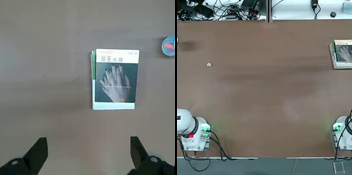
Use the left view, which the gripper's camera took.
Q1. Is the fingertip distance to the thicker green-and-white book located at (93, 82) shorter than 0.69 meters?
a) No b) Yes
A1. b

